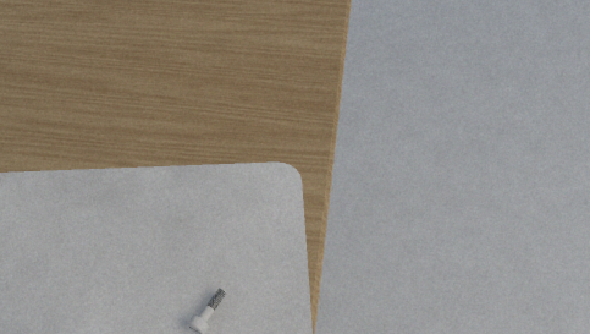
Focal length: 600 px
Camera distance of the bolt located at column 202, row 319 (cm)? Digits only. 22.2
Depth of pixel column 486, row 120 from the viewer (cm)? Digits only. 159.2
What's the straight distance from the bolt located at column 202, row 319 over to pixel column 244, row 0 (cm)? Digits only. 21.3
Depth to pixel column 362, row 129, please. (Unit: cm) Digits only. 157.4
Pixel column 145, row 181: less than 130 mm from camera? no
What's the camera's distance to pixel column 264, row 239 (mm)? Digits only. 254
